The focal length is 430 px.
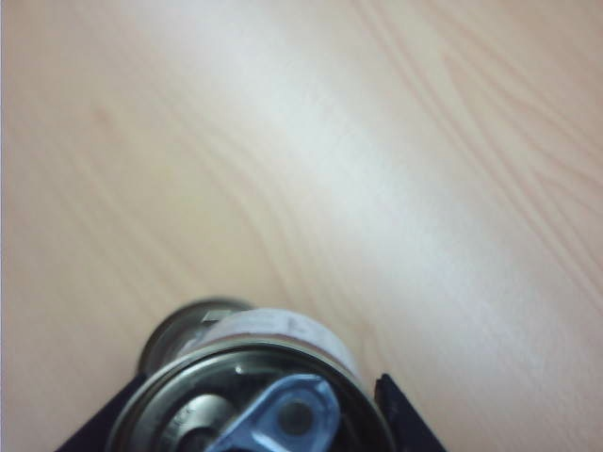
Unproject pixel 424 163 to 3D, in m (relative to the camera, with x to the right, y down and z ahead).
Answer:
(0.067, -0.035, 0.244)

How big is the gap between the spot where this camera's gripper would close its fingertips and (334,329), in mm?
114

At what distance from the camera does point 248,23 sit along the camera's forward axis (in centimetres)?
25.0

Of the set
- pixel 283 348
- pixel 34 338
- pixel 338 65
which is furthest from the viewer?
pixel 338 65

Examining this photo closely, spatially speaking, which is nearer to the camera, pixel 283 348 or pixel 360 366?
pixel 283 348

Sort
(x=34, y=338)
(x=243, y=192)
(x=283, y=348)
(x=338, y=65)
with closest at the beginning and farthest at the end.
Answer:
1. (x=283, y=348)
2. (x=34, y=338)
3. (x=243, y=192)
4. (x=338, y=65)

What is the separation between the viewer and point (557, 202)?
0.25 metres

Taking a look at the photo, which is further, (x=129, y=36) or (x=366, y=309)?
(x=129, y=36)

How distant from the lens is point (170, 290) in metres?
0.20

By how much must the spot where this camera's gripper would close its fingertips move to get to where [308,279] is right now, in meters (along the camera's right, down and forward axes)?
(0.010, -0.010, 0.116)

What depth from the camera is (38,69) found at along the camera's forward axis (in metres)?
0.22

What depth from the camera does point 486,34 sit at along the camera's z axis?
0.922 ft

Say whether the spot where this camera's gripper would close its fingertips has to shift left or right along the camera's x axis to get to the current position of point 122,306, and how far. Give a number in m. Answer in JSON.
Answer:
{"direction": "left", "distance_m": 0.074}

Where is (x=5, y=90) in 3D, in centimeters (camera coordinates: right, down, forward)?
(-15.0, -6.7, 21.3)

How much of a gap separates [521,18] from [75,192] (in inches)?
11.68

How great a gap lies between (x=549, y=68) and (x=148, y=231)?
0.883ft

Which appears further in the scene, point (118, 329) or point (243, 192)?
point (243, 192)

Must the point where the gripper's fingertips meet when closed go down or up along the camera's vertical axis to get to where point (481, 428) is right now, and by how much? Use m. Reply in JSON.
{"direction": "down", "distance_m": 0.060}

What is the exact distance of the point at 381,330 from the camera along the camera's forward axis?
0.21 meters

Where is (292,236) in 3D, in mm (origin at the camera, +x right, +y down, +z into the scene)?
(-7, 6, 217)

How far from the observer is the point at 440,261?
0.746 feet

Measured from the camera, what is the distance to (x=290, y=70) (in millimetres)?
246

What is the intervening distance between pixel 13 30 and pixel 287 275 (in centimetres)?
19.2

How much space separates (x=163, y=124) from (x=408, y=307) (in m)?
0.16

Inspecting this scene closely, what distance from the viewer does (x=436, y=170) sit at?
0.799ft

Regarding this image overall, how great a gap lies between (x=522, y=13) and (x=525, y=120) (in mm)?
84

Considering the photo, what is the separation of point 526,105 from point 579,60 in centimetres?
6.3
